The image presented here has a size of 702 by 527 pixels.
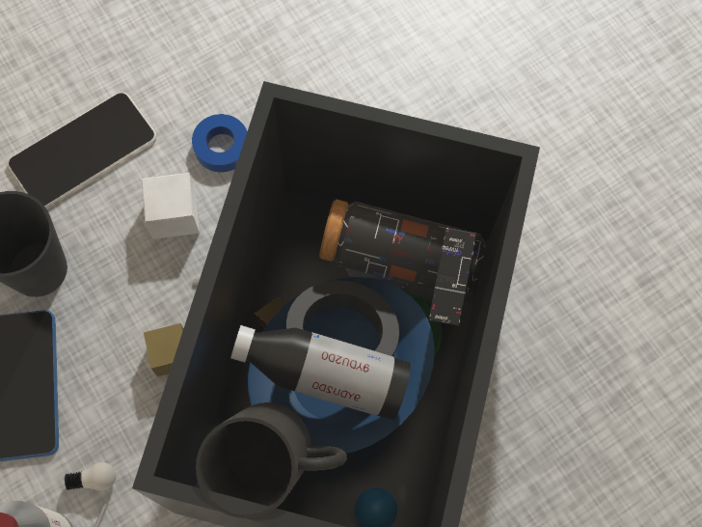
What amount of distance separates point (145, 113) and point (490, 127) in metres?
0.398

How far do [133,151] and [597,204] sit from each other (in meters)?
0.527

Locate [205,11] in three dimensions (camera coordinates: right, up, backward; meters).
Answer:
(-0.174, 0.302, -1.197)

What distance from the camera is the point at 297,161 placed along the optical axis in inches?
40.78

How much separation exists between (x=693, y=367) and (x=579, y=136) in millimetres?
291

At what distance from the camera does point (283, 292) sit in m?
1.080

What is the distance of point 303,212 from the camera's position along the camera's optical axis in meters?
1.111

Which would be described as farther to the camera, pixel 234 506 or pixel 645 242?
pixel 645 242

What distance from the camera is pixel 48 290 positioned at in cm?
106.6

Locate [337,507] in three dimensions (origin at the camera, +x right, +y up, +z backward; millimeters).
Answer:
(-14, -246, -1008)

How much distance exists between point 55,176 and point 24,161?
1.57 inches

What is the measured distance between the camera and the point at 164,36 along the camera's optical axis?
3.888 feet

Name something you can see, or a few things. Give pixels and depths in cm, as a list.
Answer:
- phone (20, 386): 103.8 cm
- jar (390, 244): 93.6 cm
- mug (260, 457): 90.1 cm

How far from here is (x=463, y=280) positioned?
2.853ft

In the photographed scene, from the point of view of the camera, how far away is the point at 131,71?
116.9 cm

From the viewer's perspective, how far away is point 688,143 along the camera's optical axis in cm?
115.0

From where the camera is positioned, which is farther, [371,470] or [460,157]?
[371,470]

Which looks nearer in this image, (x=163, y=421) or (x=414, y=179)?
(x=163, y=421)
